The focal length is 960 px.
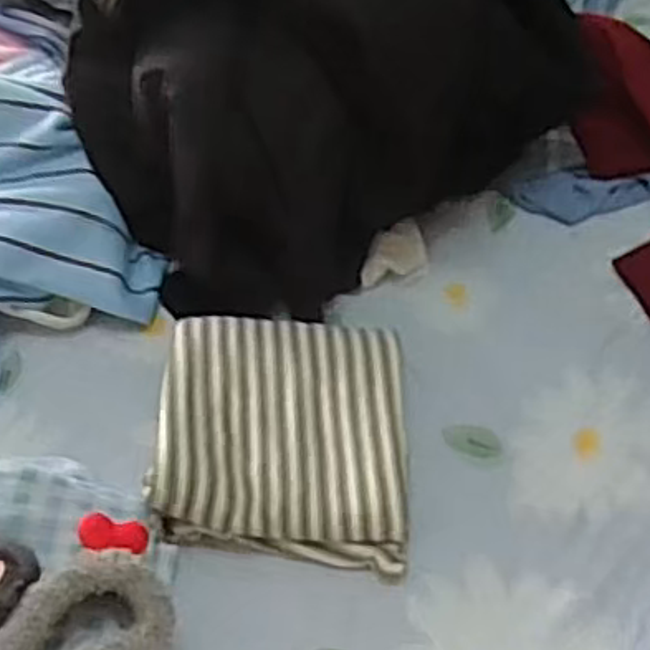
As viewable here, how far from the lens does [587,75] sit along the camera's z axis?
0.979m

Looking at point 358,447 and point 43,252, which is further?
point 43,252

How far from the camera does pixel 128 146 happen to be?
876 millimetres

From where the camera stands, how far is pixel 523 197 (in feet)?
3.265

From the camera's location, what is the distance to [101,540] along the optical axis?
652 millimetres

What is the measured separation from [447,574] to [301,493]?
0.125 meters

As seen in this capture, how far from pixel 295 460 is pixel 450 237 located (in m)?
0.331

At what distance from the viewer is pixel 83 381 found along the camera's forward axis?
0.856 metres

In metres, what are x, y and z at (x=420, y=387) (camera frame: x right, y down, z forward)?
(0.084, 0.055, 0.843)

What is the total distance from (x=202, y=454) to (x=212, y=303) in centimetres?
16.1

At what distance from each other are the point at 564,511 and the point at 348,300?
0.279m

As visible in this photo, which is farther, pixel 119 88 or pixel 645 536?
pixel 119 88

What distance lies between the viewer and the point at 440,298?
91.1 cm

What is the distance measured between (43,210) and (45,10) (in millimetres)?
443

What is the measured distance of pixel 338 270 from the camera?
0.878 metres

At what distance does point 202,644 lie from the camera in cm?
68.4

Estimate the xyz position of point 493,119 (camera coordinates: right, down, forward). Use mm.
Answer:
(158, -192, 891)

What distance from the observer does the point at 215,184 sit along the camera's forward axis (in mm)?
819

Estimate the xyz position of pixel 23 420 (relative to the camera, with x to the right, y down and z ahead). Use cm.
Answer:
(-25.5, 8.1, 82.0)

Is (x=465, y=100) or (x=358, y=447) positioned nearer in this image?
(x=358, y=447)

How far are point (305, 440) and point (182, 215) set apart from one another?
238 millimetres
